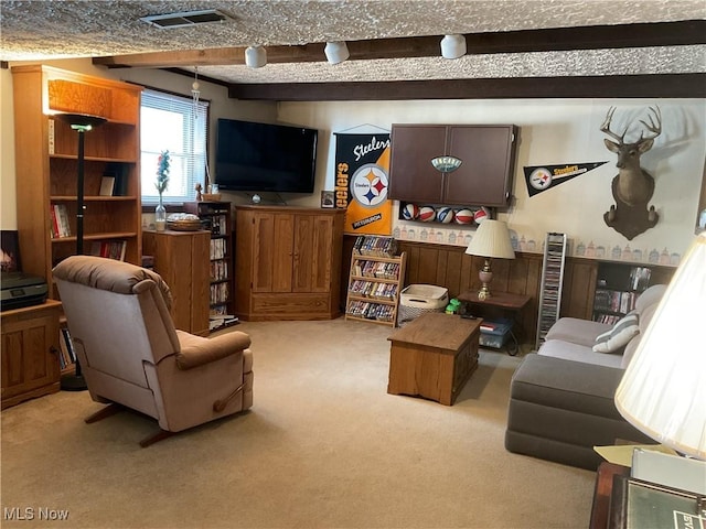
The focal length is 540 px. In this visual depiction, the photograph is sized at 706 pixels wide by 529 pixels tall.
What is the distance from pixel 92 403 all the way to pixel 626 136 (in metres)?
4.96

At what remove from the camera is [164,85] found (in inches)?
200

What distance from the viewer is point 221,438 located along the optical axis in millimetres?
3164

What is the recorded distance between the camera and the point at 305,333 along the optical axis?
5406 millimetres

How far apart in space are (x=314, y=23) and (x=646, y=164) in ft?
12.4

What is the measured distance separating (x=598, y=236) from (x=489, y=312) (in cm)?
130

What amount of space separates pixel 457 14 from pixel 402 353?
236 cm

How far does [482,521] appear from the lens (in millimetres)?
2506

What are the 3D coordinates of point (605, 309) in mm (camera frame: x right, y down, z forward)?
(2412, 428, 5148)

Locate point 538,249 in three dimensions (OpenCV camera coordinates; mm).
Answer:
(1875, -150, 5426)

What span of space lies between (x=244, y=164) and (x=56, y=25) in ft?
10.8

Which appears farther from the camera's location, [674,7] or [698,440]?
[674,7]

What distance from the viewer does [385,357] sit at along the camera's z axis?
4.82 meters

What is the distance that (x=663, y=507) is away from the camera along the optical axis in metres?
1.25

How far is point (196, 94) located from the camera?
5363 millimetres

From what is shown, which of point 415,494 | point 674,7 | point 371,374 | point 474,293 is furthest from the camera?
point 474,293

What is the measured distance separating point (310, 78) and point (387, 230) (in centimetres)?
185

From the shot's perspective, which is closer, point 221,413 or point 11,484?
point 11,484

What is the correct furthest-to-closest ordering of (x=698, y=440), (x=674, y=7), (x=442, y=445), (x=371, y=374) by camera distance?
1. (x=371, y=374)
2. (x=442, y=445)
3. (x=674, y=7)
4. (x=698, y=440)

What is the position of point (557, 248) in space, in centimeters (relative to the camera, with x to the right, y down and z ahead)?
(197, -15, 519)

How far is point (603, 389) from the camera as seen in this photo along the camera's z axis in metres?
2.96

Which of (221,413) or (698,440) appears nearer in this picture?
(698,440)

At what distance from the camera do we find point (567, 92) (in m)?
4.61
